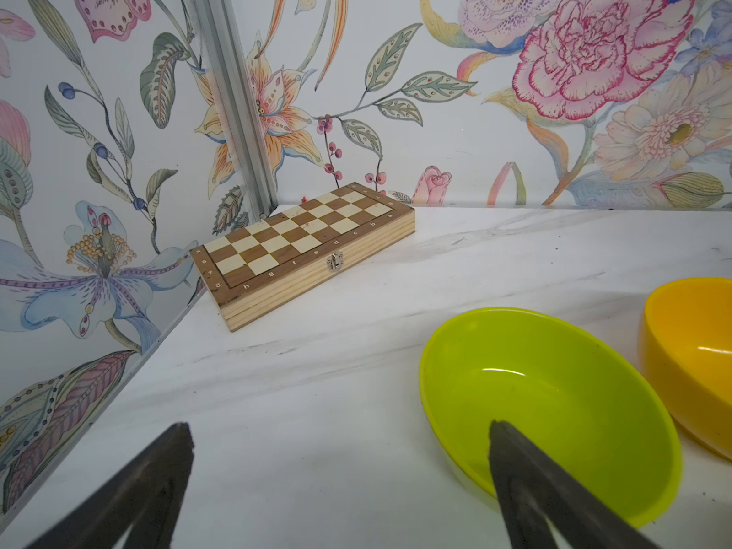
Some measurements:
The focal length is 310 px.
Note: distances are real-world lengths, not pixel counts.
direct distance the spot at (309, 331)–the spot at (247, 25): 0.390 m
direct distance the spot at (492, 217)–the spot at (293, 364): 0.302 m
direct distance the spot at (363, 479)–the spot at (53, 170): 0.325 m
